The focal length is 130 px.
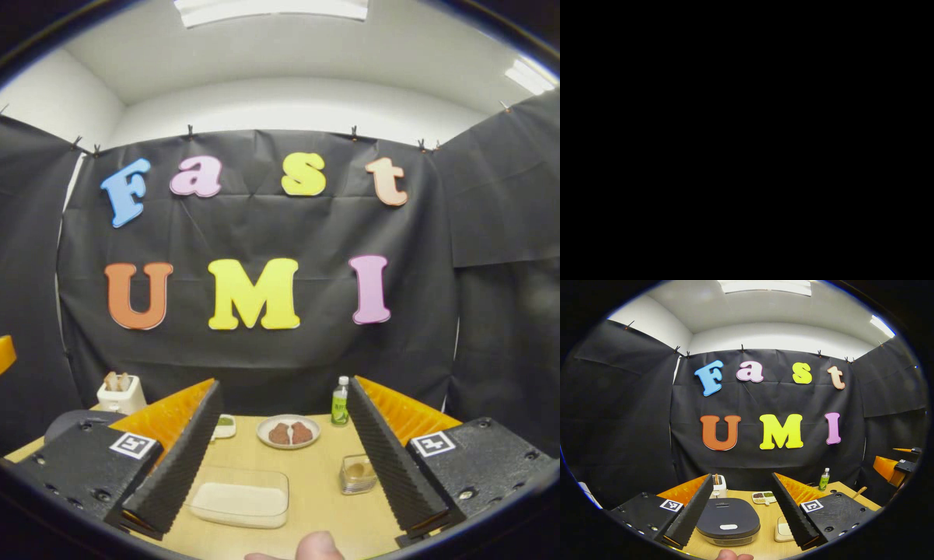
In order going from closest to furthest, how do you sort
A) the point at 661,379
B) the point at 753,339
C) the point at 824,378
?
the point at 661,379 < the point at 824,378 < the point at 753,339

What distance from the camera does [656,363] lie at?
2.211ft

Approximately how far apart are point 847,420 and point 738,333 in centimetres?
144.3

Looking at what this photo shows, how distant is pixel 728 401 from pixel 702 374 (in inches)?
14.28

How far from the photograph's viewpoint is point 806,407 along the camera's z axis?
2.932 ft

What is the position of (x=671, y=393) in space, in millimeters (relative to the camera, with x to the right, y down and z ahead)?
(-634, -252, 888)

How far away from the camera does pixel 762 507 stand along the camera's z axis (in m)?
0.518

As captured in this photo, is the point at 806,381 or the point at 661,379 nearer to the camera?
the point at 661,379

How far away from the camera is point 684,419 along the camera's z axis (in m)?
0.900

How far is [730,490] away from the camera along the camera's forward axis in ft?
2.369

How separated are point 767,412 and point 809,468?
0.616 meters

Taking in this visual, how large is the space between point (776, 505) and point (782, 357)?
124.7cm

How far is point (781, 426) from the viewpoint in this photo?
88.5 centimetres

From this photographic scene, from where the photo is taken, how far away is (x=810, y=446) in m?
0.846

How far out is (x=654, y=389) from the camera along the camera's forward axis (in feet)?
2.310

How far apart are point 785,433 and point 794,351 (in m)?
0.860

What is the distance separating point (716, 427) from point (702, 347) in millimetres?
932

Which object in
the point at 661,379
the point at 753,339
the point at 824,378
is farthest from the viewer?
the point at 753,339

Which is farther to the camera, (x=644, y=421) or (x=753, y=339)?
(x=753, y=339)

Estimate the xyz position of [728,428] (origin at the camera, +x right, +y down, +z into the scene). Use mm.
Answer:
(-137, 70, 909)

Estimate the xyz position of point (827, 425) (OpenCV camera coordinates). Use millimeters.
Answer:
(639, 43, 833)

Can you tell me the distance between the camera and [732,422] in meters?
0.909

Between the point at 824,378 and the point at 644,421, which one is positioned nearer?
the point at 644,421
